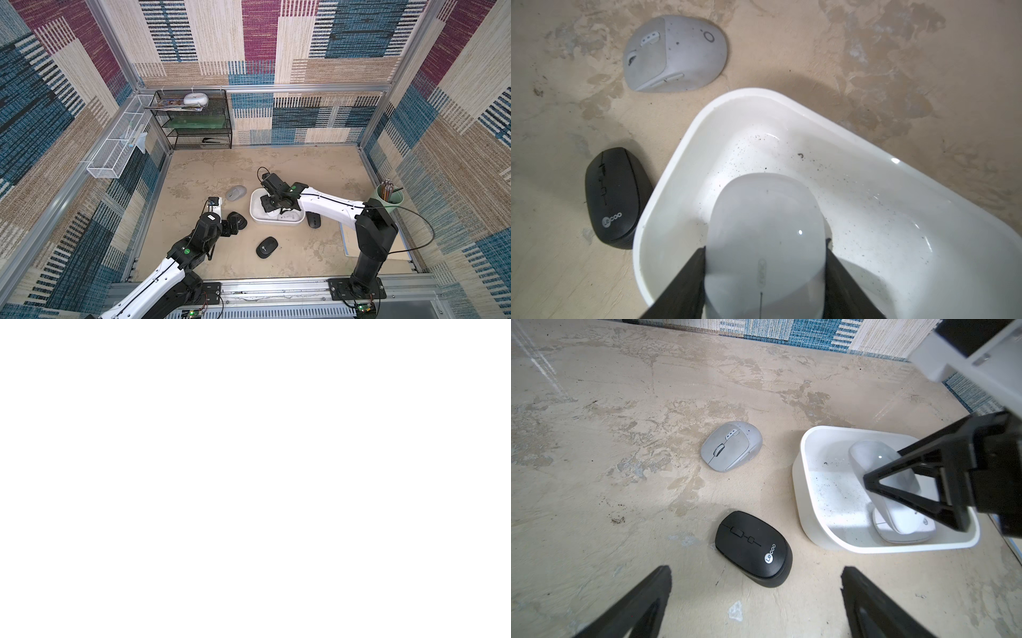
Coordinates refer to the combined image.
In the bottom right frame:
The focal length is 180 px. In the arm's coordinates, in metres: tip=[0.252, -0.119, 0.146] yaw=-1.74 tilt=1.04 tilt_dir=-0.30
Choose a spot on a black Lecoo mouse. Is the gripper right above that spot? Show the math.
Black Lecoo mouse: pixel (752, 548)
Spot straight below the gripper: (734, 585)
Gap right in the picture: about 0.015 m
Gap up in the picture: about 0.031 m
Picture right, in the arm's axes = (cos(yaw), sin(yaw)) = (cos(-1.74), sin(-1.74)) = (-0.168, -0.986)
Picture up, in the arm's axes = (-sin(yaw), cos(yaw)) = (0.986, -0.168)
Move = gap right * picture right + gap up * picture up = 0.015 * (-0.168, -0.986) + 0.031 * (0.986, -0.168) = (0.028, -0.020) m
New position = tip + move = (0.252, -0.119) + (0.028, -0.020) = (0.280, -0.139) m
Length of the move = sqrt(0.028^2 + (-0.020)^2) = 0.034 m
Lined up (within 0.02 m)? 0.034 >= 0.02, so no
